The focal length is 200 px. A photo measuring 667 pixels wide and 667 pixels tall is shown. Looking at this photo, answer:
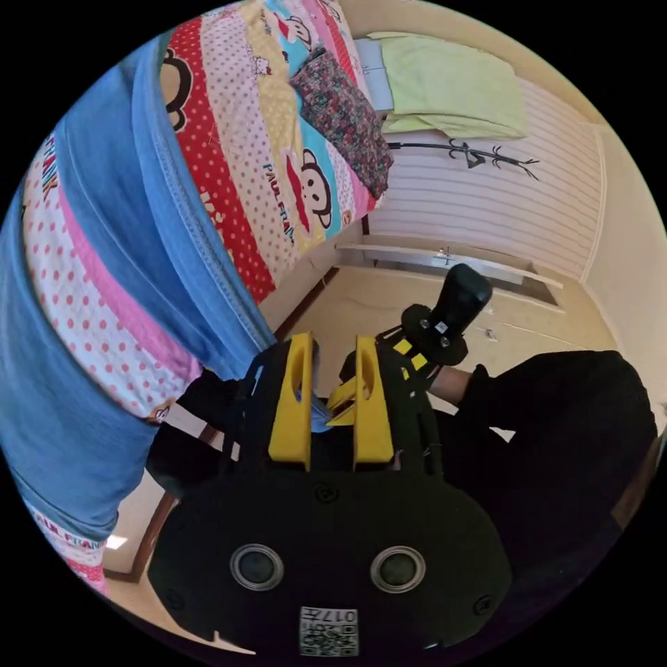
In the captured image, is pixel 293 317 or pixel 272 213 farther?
pixel 293 317

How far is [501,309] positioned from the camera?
4.122 ft

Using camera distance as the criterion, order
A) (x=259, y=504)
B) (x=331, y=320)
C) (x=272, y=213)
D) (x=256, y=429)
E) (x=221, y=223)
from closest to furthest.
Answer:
(x=259, y=504) → (x=256, y=429) → (x=221, y=223) → (x=272, y=213) → (x=331, y=320)

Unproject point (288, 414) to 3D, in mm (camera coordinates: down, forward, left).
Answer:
(30, 74, 20)

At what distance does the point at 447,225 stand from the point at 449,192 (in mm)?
408

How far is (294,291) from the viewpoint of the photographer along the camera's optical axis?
1.455m

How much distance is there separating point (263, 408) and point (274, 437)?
1.5 centimetres

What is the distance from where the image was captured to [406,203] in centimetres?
192.7

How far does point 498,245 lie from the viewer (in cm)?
170.3

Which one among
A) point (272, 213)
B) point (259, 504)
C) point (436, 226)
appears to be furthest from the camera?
point (436, 226)

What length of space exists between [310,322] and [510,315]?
1606mm

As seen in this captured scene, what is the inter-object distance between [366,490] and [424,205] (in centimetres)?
262.6

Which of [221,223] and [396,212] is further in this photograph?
[396,212]

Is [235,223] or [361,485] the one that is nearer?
[361,485]

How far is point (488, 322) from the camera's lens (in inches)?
47.03

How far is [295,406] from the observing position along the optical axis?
0.077 m

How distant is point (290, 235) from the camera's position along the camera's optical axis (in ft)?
1.191

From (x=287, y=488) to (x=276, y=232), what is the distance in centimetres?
38.7

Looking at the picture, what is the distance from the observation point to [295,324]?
1.446 metres

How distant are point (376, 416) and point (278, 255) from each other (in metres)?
0.359

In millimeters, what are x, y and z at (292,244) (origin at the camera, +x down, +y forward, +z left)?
(-203, 375, 93)

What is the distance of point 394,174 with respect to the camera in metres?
1.690

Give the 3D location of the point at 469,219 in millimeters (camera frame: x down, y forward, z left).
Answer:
(-1400, 1687, -1520)
